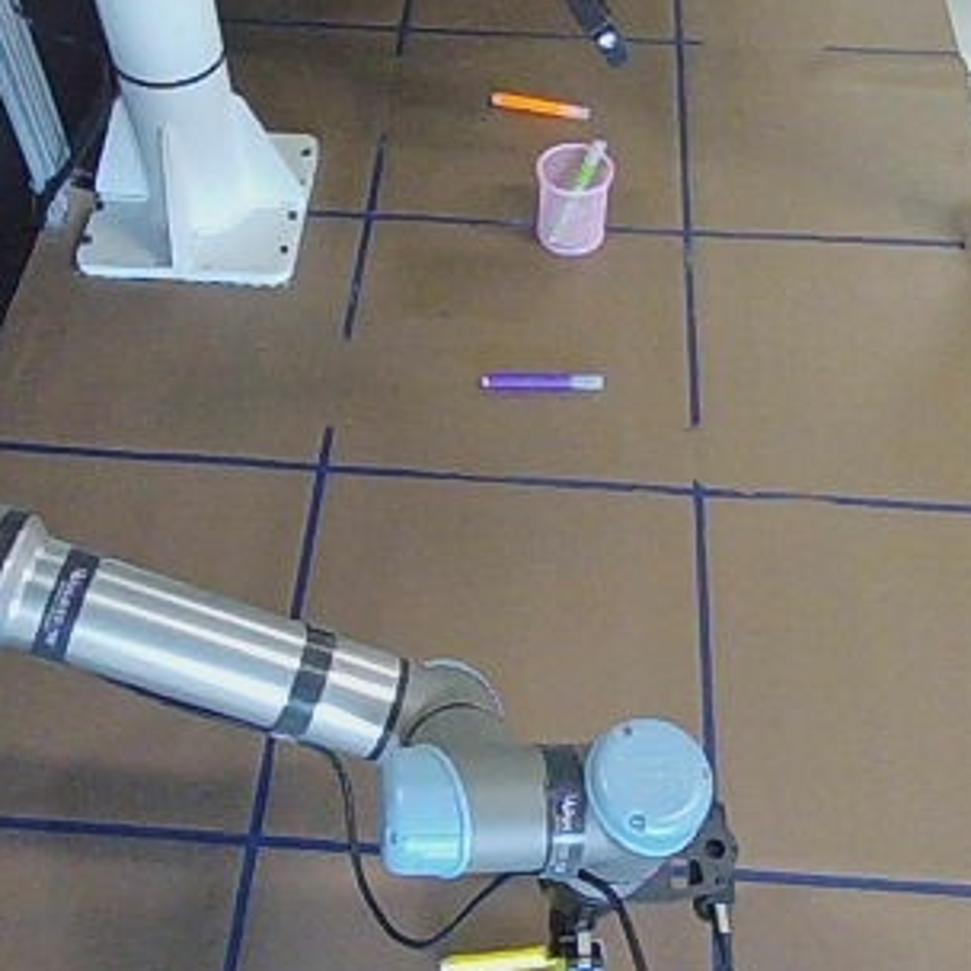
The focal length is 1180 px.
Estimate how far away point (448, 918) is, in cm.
98.3
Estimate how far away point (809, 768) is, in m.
1.059
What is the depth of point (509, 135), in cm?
156.7
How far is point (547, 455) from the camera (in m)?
1.264
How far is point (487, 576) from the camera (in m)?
1.177
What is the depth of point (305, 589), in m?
1.167
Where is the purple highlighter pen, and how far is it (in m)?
(490, 381), 1.320 m
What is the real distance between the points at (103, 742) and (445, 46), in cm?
110.7
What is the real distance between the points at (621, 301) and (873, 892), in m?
0.716
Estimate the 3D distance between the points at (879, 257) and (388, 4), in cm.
82.4
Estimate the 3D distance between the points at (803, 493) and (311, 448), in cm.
52.3
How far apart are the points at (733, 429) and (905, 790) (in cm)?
42.4
